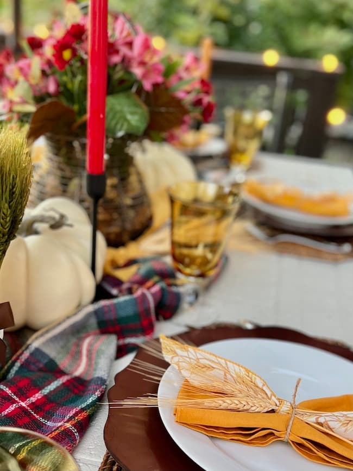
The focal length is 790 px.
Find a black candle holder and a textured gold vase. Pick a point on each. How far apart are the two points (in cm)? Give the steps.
Black candle holder: at (96, 196), depth ≈ 97.6 cm
Textured gold vase: at (71, 185), depth ≈ 112.6 cm
Difference across the image ≈ 5.5 cm
Depth difference = 112.6 - 97.6 = 15.0 cm
Total distance = √(difference across the image² + depth difference²) = √(5.5² + 15.0²) = 16.0 cm
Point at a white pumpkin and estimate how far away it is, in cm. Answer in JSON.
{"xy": [161, 164], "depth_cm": 146.1}
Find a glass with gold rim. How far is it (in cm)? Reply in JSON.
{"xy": [200, 225], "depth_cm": 103.6}
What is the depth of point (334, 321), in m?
1.080
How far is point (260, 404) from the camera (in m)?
0.800
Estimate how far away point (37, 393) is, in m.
0.855
